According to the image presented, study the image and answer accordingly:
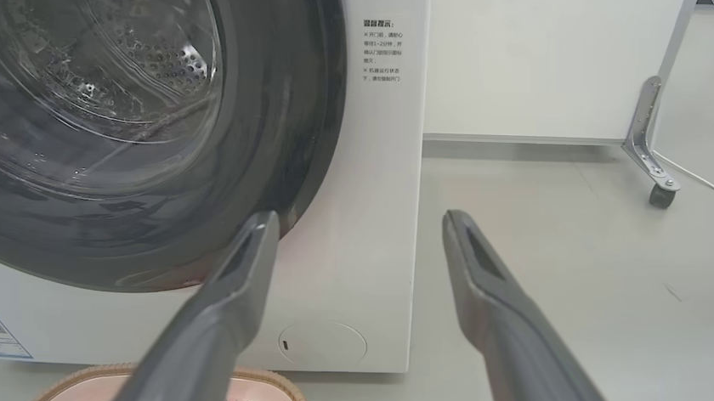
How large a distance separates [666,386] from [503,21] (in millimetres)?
731

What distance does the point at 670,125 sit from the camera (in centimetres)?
121.4

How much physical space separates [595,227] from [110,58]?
88.2 centimetres

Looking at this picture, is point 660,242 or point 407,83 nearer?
point 407,83

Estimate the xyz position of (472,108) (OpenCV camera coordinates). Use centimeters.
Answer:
(27.2, -21.9, 97.4)

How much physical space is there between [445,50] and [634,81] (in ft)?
1.443

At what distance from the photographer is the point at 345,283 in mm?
462

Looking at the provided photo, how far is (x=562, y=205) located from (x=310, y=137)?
2.519ft

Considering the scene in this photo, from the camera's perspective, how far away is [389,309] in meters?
0.483

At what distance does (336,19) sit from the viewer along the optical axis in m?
0.302

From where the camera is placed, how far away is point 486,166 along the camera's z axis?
3.562 feet

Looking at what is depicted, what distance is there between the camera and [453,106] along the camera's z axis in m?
0.977

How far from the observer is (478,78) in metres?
0.938

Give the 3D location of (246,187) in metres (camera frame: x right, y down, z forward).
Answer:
(-0.098, -0.012, 0.375)

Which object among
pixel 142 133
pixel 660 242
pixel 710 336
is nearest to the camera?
pixel 142 133

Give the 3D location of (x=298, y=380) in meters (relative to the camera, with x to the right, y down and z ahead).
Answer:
(-0.082, 0.255, 0.588)

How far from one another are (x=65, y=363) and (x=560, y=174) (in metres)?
1.078

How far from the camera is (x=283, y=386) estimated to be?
1.383 feet

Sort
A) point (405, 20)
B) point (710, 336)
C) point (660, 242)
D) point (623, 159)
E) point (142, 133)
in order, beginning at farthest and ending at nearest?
point (623, 159) → point (660, 242) → point (710, 336) → point (142, 133) → point (405, 20)

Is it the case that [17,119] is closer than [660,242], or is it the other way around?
[17,119]

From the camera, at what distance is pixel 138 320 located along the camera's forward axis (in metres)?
0.515

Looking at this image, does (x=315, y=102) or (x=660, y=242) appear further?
(x=660, y=242)

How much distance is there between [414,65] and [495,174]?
0.779 meters
